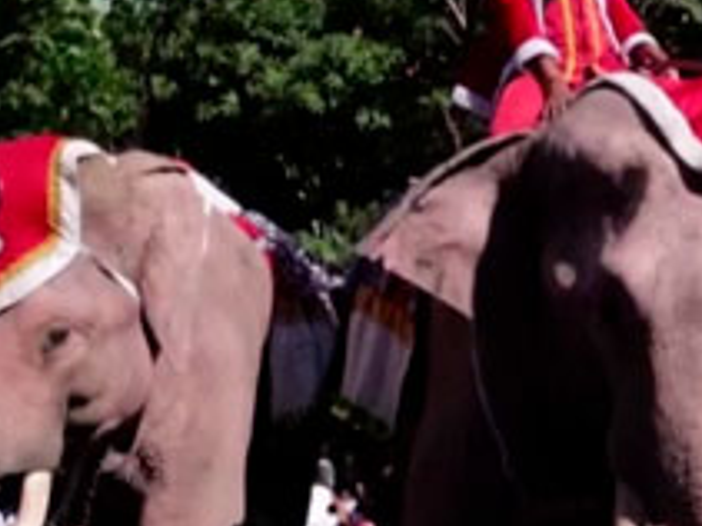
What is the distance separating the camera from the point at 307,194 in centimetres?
2140

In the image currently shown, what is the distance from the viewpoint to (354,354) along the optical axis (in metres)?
7.81

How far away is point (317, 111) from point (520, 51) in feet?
41.0

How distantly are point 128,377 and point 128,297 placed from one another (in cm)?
28

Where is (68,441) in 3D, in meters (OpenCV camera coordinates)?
(-0.97, 0.62, 7.31)

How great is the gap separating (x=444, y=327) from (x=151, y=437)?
3.93ft

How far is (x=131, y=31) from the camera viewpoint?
2108 centimetres

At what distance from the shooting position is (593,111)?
616 cm

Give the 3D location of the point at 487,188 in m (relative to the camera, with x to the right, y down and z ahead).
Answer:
(0.44, -0.24, 6.67)

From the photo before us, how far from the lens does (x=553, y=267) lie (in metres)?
6.12

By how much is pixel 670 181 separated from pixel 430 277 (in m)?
1.01

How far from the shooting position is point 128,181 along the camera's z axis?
767cm

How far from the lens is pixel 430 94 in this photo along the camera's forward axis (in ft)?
66.4

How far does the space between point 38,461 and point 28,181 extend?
3.25 ft

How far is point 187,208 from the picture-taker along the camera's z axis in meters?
7.87

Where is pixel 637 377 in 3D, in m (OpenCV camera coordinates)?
(0.79, 0.32, 5.70)

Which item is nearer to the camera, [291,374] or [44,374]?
[44,374]

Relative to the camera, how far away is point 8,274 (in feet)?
23.2

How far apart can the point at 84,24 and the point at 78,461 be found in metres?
14.3
